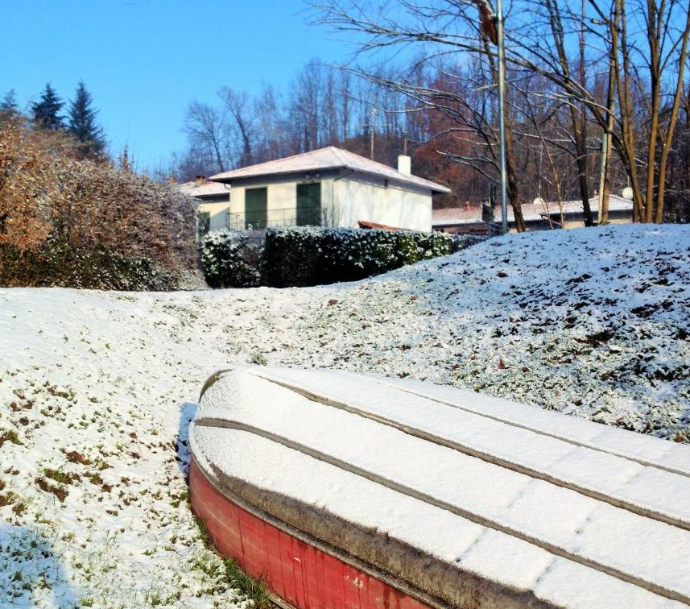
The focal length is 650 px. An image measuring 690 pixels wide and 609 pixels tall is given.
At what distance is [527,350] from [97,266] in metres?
8.93

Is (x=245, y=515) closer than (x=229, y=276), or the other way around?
(x=245, y=515)

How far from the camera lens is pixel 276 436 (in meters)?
3.67

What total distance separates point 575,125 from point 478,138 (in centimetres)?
525

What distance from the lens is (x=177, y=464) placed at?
5.45m

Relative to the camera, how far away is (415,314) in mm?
9780

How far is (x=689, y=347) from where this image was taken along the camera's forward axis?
21.2ft

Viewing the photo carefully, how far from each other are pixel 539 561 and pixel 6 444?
382 centimetres

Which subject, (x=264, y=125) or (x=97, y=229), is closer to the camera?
(x=97, y=229)

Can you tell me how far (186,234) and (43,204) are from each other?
18.0 feet

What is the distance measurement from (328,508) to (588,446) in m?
1.34

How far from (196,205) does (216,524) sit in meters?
15.8

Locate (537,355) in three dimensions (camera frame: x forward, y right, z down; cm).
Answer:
(731, 216, 57)

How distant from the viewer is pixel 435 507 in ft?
9.38

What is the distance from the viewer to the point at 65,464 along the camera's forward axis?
4770 millimetres

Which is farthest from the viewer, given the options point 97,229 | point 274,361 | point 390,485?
point 97,229

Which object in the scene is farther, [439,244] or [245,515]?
[439,244]

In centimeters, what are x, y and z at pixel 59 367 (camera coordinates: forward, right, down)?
(613, -268, 59)

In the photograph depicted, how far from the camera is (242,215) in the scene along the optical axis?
100 feet

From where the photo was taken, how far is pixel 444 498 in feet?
9.45

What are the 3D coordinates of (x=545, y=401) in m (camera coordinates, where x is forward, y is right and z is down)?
(6.39, 1.97, 0.95)

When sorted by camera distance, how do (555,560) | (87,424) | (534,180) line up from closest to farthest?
(555,560), (87,424), (534,180)

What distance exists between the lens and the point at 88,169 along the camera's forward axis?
46.6ft
